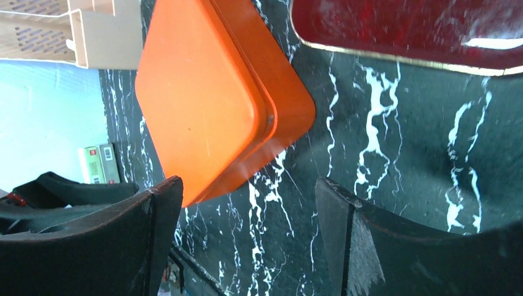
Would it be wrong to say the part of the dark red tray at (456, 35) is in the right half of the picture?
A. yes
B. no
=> B
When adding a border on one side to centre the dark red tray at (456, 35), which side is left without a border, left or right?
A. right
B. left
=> B
